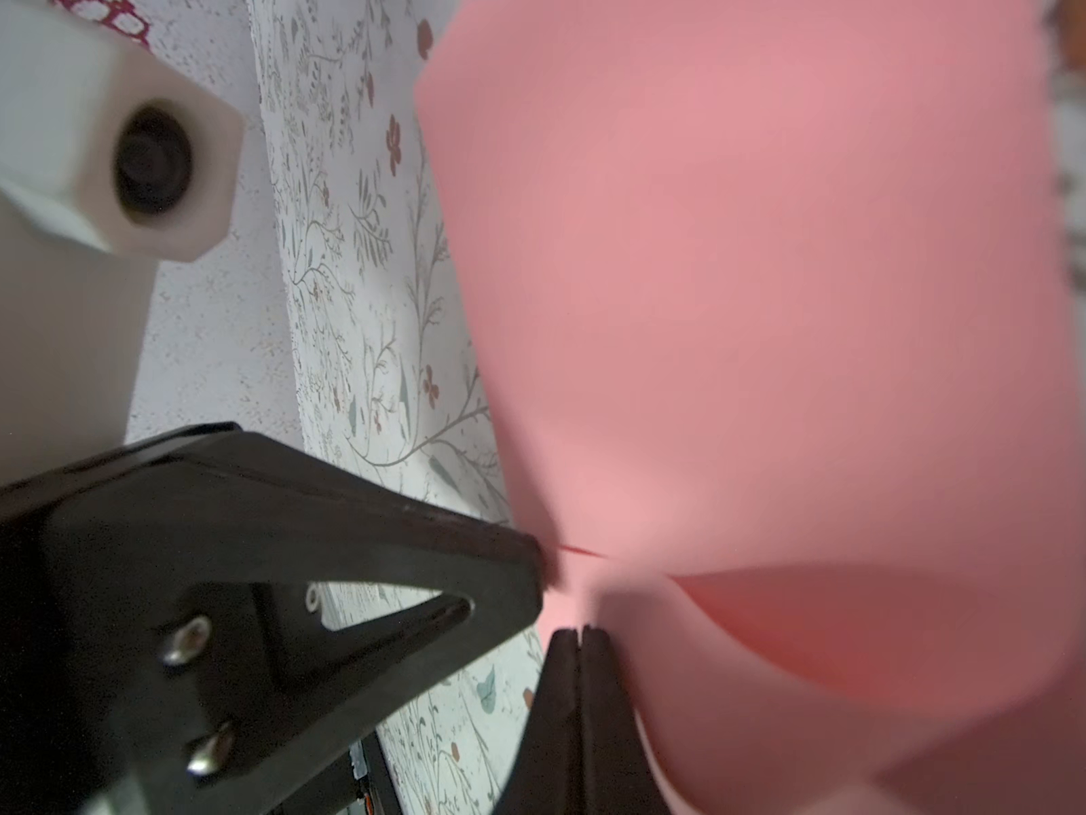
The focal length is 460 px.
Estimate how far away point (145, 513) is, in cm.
7.3
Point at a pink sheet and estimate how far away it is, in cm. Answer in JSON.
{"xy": [746, 193], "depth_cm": 5.4}
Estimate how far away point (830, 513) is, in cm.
5.3
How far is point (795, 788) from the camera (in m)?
0.061
